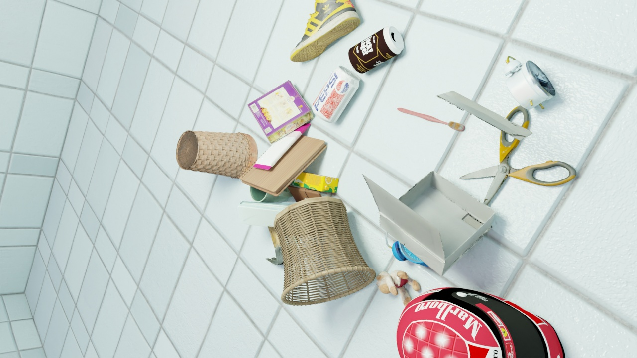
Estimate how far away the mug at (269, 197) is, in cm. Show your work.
Edge pixels: (250, 195), (292, 196)
Actual span parallel to the image plane: about 11.9 cm
Span in the image = sqrt((292 - 250)^2 + (196 - 195)^2) = 42 px
Focal length: about 460 px
Distance from the camera = focal length * actual span / span in the image = 460 * 11.9 / 42 = 130.3 cm
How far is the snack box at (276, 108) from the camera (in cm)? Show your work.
Edge pixels: (259, 125), (303, 98)
Actual span parallel to the image plane: about 14.8 cm
Span in the image = sqrt((303 - 259)^2 + (125 - 98)^2) = 52 px
Distance from the camera = focal length * actual span / span in the image = 460 * 14.8 / 52 = 130.9 cm
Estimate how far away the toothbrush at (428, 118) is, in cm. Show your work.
Edge pixels: (399, 107), (465, 129)
Actual span parallel to the image plane: about 15.7 cm
Span in the image = sqrt((465 - 399)^2 + (129 - 107)^2) = 70 px
Distance from the camera = focal length * actual span / span in the image = 460 * 15.7 / 70 = 103.2 cm
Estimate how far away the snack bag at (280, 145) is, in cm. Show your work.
Edge pixels: (307, 123), (262, 169)
Actual span parallel to the image plane: about 18.2 cm
Span in the image = sqrt((307 - 262)^2 + (169 - 123)^2) = 64 px
Distance from the camera = focal length * actual span / span in the image = 460 * 18.2 / 64 = 130.8 cm
